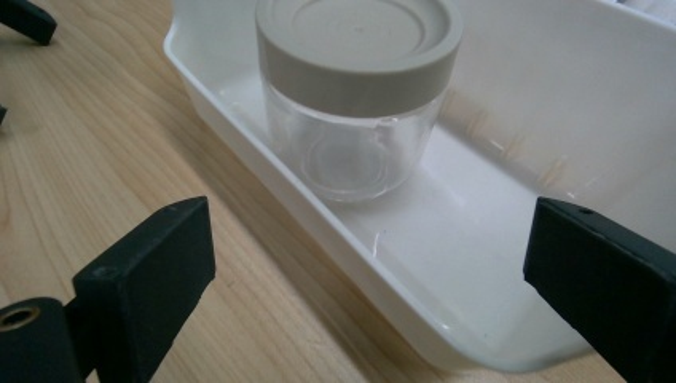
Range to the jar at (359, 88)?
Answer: The camera is separated from the jar at (359, 88) by 11.2 cm.
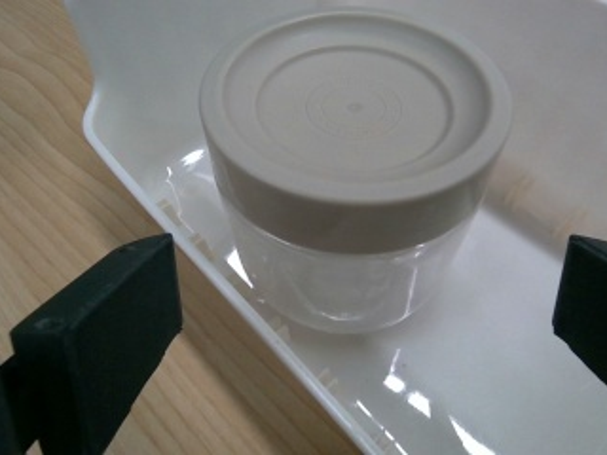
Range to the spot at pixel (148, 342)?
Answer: The camera is separated from the spot at pixel (148, 342) by 8.1 cm.
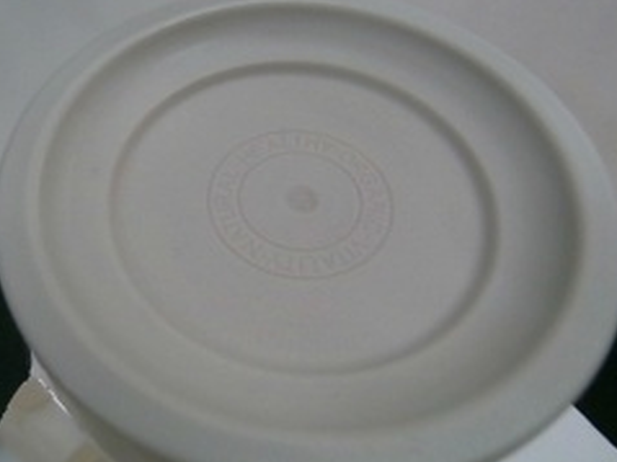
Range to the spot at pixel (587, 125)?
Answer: The camera is separated from the spot at pixel (587, 125) by 14.1 cm.
